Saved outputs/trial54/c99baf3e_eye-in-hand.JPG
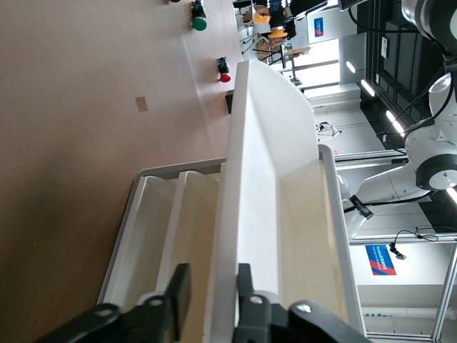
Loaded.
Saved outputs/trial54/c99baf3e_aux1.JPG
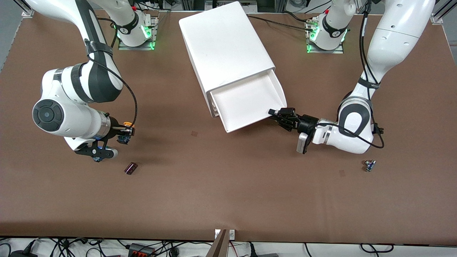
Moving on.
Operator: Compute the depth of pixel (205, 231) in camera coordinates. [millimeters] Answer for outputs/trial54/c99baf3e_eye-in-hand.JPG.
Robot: ~403 mm
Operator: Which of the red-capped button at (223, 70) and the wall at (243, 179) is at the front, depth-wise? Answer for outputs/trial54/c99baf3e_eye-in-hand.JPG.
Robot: the wall
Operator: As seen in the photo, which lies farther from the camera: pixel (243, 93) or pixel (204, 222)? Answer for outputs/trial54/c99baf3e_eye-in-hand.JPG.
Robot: pixel (204, 222)
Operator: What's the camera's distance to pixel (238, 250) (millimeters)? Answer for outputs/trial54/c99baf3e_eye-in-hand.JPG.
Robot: ~156 mm
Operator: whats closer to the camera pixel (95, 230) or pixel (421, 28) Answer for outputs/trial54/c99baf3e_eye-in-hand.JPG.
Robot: pixel (95, 230)
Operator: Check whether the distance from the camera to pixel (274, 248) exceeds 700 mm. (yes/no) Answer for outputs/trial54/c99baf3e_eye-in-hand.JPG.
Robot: no
